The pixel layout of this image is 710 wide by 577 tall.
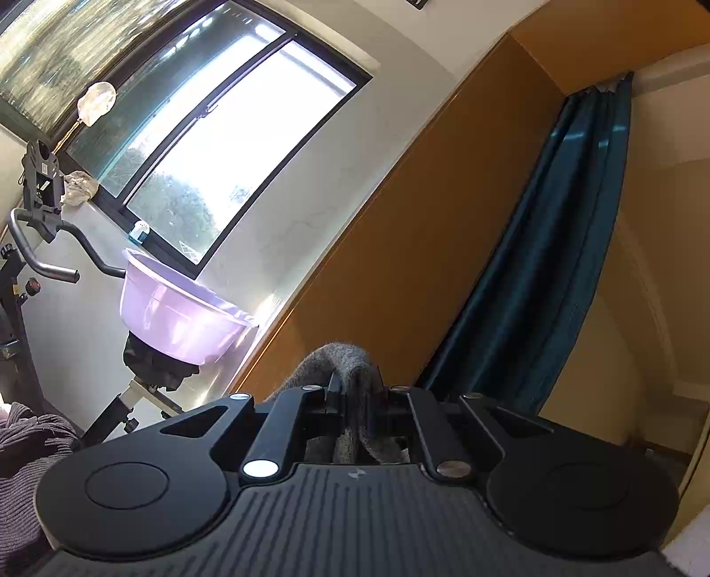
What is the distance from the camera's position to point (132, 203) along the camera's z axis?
3.514ft

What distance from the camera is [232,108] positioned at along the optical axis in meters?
1.190

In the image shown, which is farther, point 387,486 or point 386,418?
point 386,418

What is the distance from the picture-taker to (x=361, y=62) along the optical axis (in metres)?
1.284

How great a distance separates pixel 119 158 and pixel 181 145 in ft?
0.967

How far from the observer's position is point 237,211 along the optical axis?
1189mm

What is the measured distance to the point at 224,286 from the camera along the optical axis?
1095mm

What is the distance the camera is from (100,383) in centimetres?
94.1

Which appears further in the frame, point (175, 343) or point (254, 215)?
point (254, 215)

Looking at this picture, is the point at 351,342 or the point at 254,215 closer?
the point at 351,342

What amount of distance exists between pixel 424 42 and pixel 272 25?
0.766 m

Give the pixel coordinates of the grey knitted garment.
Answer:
(337, 360)

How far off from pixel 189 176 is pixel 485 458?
4.558ft

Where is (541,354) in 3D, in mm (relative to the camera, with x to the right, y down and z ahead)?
(333, 105, 521)

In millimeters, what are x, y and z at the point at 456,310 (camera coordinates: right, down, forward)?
(213, 31, 681)

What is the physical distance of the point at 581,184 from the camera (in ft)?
2.213

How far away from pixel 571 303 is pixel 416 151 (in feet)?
1.448

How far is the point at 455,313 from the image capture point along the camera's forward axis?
0.680m
